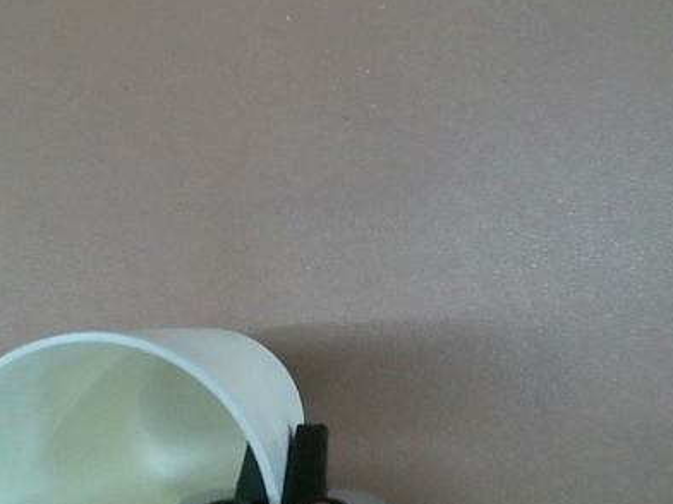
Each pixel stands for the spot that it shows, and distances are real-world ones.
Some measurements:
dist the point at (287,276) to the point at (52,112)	10.8 cm.
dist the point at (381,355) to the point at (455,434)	3.4 cm.
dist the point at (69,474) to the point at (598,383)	15.8 cm.
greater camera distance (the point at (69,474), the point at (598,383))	The point at (598,383).
